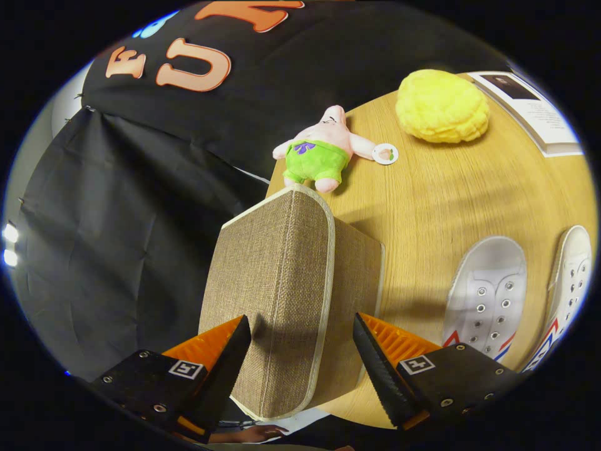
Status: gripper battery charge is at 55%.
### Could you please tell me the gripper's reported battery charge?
55%

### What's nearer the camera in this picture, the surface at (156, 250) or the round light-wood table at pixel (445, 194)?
the round light-wood table at pixel (445, 194)

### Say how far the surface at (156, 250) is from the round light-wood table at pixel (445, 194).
96.5 cm

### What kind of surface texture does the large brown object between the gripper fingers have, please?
A woven, fabric-like texture

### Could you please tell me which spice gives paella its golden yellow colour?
Saffron

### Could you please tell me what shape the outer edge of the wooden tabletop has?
The edge of the tabletop is curved and rounded.

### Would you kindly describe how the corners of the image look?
The corners are dark, leaving a rounded picture area typical of a wide fisheye lens.

